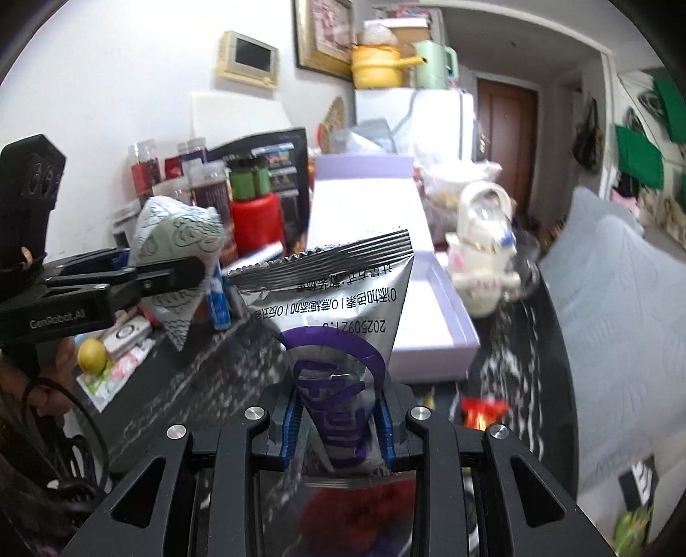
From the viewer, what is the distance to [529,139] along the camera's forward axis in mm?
2456

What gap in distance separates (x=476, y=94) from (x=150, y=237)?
408.3 centimetres

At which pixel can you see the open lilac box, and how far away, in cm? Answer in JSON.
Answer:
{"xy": [429, 317], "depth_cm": 38.0}

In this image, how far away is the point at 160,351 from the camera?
342 millimetres

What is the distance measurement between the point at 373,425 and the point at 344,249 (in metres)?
0.066

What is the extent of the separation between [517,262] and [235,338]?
0.455 metres

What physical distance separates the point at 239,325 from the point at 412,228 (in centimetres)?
34.4

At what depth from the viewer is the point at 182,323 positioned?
14.4cm

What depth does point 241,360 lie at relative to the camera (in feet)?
1.090

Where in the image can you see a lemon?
(91, 352)

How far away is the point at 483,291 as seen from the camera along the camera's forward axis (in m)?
0.320

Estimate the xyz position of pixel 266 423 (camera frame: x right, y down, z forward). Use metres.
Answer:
(-0.023, 0.043, 0.077)

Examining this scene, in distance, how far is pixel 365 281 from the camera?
0.279 ft

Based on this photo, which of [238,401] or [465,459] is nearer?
[465,459]

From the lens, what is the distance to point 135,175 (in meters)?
0.348

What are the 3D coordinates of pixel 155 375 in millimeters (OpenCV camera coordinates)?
(-263, 120, 303)

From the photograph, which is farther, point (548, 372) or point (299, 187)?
point (299, 187)

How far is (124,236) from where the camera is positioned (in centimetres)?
28.9

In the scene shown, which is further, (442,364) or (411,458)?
(442,364)
